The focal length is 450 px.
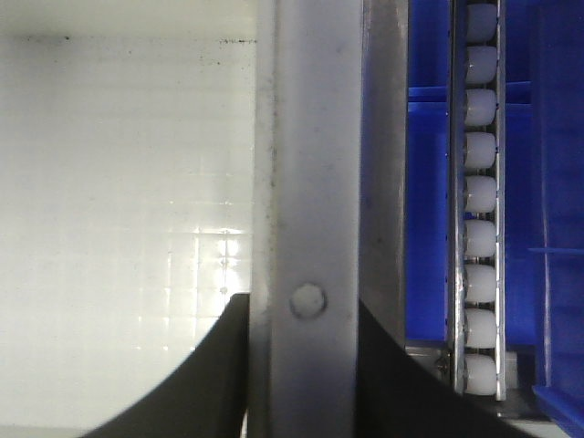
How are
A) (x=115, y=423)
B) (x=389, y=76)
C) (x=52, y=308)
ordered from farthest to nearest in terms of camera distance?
(x=389, y=76), (x=52, y=308), (x=115, y=423)

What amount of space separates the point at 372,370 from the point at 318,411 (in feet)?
0.038

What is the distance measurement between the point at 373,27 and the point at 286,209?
28.0cm

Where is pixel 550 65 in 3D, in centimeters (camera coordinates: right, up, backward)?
(18.7, 10.3, -32.6)

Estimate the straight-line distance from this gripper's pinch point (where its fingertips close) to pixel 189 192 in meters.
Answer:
0.192

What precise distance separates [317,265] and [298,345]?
0.014 m

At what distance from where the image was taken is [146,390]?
21.9cm

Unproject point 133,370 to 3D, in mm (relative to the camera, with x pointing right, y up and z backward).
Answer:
(-99, -101, -283)

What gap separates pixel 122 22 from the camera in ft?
0.910

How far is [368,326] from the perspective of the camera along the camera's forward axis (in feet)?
0.305

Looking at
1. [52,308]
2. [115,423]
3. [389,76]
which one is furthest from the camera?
[389,76]

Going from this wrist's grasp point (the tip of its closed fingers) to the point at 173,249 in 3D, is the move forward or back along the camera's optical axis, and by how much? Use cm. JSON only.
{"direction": "forward", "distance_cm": 17.1}

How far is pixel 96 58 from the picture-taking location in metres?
0.301

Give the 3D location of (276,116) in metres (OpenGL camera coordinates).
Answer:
(-0.003, 0.017, -0.084)

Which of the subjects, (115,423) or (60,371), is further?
(60,371)

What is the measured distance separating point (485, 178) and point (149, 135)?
248mm

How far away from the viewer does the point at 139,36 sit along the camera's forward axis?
0.980ft

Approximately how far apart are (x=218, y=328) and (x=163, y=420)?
0.030m

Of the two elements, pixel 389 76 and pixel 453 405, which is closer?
pixel 453 405

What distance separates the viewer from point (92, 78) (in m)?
0.298

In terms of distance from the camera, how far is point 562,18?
0.319 m

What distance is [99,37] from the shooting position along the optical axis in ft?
0.984

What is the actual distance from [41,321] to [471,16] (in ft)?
1.255

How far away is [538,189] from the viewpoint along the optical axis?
1.078 feet

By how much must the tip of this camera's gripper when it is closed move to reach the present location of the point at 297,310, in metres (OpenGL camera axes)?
(0.001, 0.012, 0.040)

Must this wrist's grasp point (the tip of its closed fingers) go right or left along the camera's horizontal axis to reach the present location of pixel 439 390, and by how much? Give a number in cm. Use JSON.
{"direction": "right", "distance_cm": 2.3}
